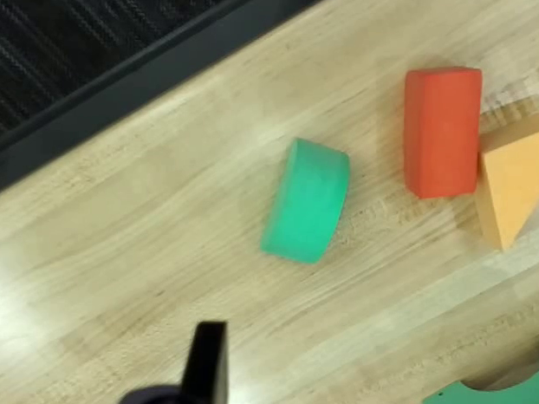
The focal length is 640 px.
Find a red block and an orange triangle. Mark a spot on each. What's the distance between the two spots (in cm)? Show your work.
Red block: at (442, 88), depth ≈ 37.6 cm
Orange triangle: at (526, 149), depth ≈ 39.6 cm
Offset across the image ≈ 6.6 cm
Depth offset = 39.6 - 37.6 = 2.0 cm
Distance = √(offset across the image² + depth offset²) = √(6.6² + 2.0²) = 6.9 cm
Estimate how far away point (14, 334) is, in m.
0.446
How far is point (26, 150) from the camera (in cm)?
137.0
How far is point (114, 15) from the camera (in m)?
1.288
